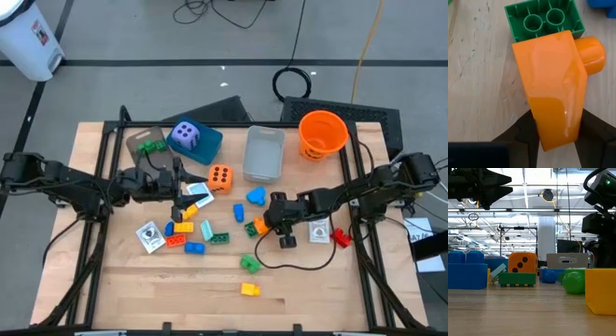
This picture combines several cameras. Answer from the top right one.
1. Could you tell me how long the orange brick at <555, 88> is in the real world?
I'd guess 5.9 centimetres.
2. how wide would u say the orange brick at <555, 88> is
Probably around 3.3 centimetres.
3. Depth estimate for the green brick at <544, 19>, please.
It's 10.5 centimetres away.
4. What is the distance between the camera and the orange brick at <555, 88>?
Maybe 7.8 centimetres.
